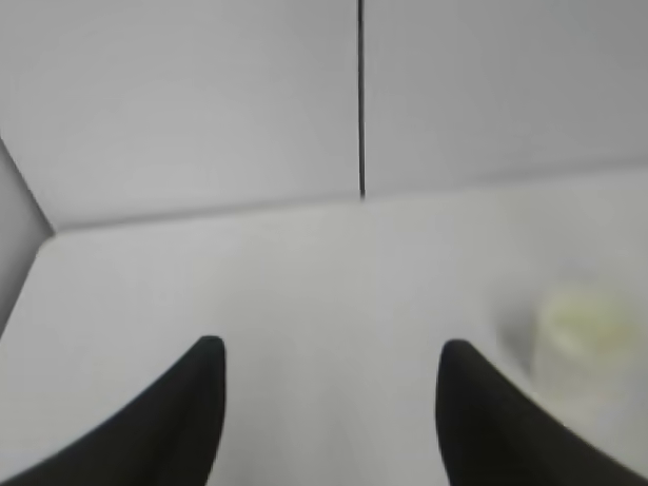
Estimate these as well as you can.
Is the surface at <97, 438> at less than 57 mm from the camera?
no
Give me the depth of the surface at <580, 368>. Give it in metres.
0.366 m
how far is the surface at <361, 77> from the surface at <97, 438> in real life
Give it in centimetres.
48.5 cm
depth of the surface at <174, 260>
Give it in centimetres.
59.7 cm
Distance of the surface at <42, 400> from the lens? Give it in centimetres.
47.8 cm
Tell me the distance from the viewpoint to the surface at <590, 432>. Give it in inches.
15.9 in
